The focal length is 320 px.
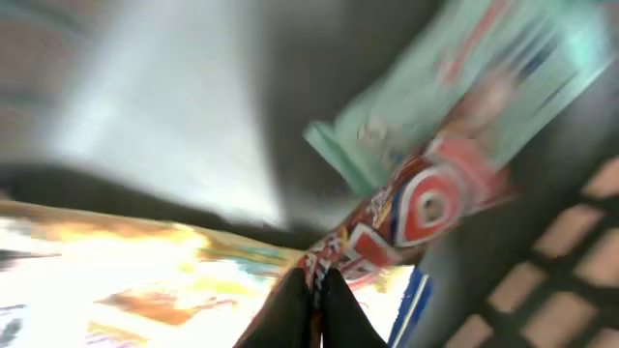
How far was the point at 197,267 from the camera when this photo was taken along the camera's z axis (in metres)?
0.15

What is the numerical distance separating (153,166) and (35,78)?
57 mm

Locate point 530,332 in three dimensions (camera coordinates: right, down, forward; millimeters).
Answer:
(98, 71, 139)

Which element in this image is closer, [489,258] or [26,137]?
[26,137]

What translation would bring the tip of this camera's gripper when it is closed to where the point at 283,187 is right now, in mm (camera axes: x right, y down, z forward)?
(-13, -27, 68)

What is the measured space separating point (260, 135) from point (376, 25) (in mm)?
77

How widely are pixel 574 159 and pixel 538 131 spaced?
0.03 meters

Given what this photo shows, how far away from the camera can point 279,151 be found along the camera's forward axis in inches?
6.29

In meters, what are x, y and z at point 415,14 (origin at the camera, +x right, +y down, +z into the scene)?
(0.049, -0.075, 0.146)

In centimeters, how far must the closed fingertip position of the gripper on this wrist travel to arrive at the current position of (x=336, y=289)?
1.9

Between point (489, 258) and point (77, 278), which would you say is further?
point (489, 258)

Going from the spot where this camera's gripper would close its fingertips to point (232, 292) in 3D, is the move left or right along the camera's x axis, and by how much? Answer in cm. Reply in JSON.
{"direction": "left", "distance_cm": 3.5}

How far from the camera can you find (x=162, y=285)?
5.72 inches

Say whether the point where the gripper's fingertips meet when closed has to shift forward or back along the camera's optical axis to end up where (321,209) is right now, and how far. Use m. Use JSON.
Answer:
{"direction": "forward", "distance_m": 0.071}

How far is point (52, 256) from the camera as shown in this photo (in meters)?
0.13

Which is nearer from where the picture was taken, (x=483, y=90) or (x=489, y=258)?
(x=483, y=90)

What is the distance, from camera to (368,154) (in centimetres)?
14.6

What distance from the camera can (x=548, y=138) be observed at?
0.15 metres

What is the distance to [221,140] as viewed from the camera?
0.517 feet

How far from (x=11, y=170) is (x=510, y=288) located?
0.25 m

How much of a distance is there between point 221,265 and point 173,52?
10.3 centimetres

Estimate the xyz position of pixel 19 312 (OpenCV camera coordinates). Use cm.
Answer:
(-12.0, 5.7, 12.9)

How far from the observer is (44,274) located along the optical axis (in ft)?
0.43

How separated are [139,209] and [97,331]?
57mm

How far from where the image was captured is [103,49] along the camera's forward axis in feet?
0.46
